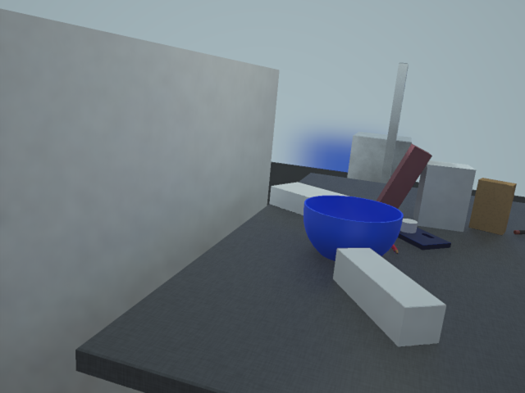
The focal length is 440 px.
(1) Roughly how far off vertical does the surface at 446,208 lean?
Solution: 0 deg
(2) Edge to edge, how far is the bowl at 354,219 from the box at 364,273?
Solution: 2 cm
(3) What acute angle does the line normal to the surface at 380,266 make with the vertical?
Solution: 0 deg
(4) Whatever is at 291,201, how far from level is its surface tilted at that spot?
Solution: 90 deg
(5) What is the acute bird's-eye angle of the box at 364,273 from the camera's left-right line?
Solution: 75 deg
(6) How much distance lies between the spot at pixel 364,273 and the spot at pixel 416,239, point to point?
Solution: 35 cm
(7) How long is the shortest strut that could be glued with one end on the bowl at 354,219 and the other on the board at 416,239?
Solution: 9 cm
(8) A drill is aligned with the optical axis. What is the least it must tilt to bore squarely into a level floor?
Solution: 76 deg
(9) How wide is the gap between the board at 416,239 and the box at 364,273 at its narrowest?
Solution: 22 cm
